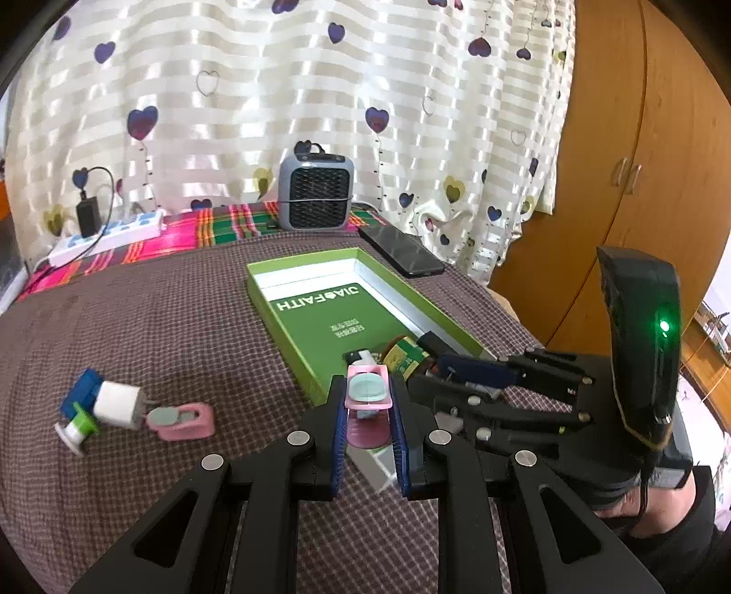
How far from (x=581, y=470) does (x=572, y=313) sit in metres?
0.935

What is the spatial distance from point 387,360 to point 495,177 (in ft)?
2.465

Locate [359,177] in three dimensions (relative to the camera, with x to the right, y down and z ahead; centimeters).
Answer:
(-1.2, -30.8, 60.4)

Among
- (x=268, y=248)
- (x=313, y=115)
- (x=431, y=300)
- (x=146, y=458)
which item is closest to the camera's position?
(x=146, y=458)

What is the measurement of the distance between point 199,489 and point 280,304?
0.244 meters

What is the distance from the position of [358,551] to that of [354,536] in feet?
0.036

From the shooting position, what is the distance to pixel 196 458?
0.489ft

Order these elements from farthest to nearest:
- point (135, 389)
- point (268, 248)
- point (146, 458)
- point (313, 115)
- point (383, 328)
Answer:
point (313, 115) > point (268, 248) > point (383, 328) > point (135, 389) > point (146, 458)

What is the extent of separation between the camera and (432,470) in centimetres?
6.7

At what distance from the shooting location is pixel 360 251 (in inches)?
13.81

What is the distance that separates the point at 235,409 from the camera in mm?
187

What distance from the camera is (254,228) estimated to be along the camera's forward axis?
44.2 cm

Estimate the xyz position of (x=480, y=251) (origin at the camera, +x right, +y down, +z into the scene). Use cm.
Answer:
(39.4, -20.0, 88.4)

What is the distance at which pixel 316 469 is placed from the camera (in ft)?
0.223

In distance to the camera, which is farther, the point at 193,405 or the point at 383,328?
the point at 383,328

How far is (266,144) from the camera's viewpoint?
1.504 ft

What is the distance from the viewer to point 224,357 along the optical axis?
8.80 inches

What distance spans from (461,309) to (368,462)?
0.244 metres

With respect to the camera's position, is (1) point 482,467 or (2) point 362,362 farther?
(2) point 362,362

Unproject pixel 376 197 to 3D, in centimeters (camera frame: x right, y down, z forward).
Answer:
(2.8, -27.1, 64.0)

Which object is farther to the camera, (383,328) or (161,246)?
(161,246)

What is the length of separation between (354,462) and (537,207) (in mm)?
959

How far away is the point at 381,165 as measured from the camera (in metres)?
0.600
